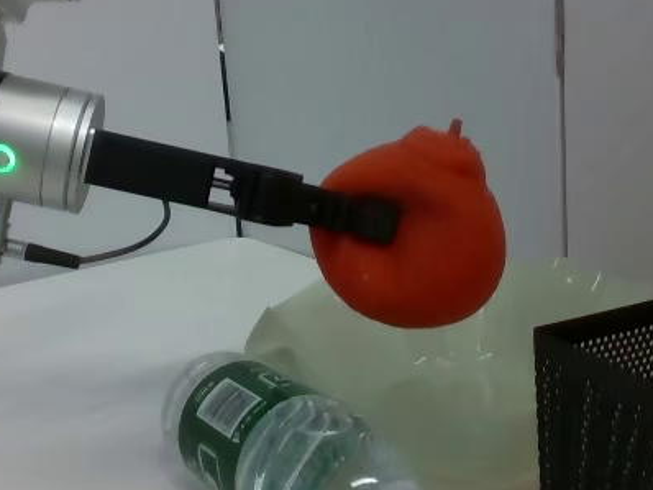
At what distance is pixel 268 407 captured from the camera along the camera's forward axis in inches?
16.17

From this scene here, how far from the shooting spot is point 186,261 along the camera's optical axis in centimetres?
87.0

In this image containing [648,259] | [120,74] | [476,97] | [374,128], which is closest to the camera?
[648,259]

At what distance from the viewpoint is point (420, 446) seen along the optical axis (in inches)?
17.55

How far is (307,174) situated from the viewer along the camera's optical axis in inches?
32.76

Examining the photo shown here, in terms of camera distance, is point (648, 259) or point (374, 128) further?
point (374, 128)

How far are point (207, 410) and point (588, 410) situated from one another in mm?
179

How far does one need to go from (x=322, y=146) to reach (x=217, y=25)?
6.80 inches

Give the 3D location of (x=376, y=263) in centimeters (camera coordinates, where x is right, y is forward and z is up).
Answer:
(2.2, 44.1, -0.8)

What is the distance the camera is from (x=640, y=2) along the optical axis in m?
0.532

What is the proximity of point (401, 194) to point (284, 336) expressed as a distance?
0.126m

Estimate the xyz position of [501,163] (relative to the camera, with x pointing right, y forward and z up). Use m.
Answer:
(0.113, 0.644, 0.053)

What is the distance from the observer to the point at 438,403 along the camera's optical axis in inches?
16.39

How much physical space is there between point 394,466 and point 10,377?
0.330 meters

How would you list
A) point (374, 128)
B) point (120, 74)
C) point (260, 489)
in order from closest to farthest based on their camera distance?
1. point (260, 489)
2. point (374, 128)
3. point (120, 74)

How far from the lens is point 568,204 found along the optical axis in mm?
606

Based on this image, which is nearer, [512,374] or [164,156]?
[164,156]

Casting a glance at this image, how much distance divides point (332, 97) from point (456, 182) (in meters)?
0.367

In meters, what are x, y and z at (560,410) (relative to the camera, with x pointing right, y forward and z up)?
(0.074, 0.323, -0.053)

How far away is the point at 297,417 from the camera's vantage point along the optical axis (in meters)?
0.401

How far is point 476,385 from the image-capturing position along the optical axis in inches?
22.26

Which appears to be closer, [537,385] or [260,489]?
[537,385]

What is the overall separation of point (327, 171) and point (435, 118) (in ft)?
0.480
